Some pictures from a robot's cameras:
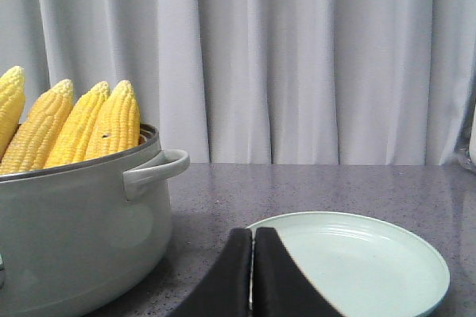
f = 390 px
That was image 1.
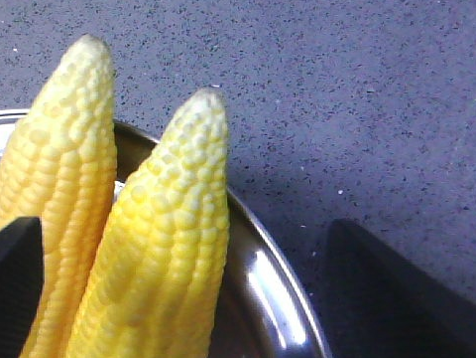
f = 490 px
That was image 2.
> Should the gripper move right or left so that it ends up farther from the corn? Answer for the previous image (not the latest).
right
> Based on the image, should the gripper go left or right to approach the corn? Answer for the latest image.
left
